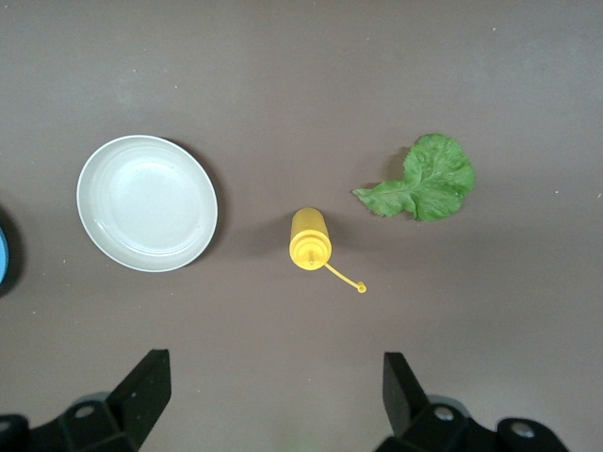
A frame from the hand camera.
tcp to the leaf along the approach axis, how far
In centimeters, please.
36.5
alignment move for the leaf (centimeters)?
20.6 right / 8.7 up
Tell me whether the yellow squeeze bottle is left or right of the end effector.
right
Along the viewing direction, how far away is the yellow squeeze bottle (centimeters)?
39.8
